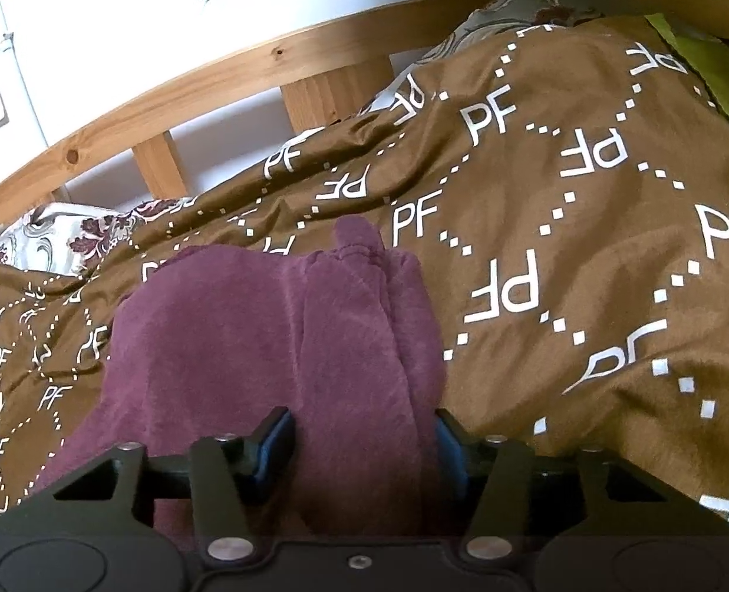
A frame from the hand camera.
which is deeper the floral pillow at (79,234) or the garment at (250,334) the floral pillow
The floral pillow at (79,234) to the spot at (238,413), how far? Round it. roughly 0.45 meters
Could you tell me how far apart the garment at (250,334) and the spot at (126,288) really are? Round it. roughly 0.19 meters
